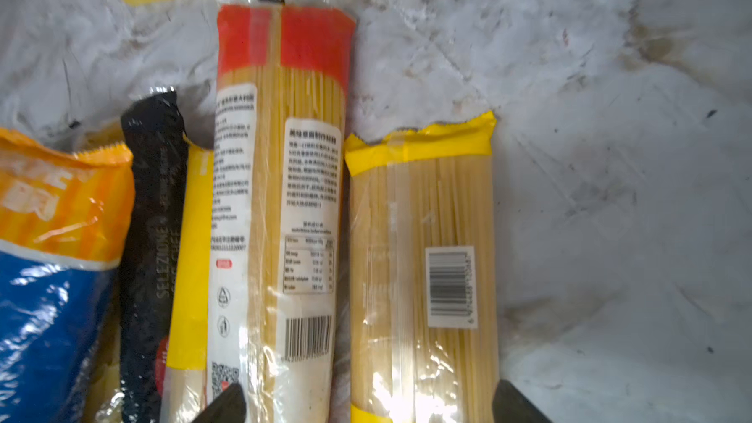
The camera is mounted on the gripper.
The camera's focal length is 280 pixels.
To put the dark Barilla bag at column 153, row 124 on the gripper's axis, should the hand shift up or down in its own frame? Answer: up
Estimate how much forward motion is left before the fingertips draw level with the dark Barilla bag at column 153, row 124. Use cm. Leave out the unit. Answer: 16.1
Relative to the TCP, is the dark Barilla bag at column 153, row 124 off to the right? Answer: No
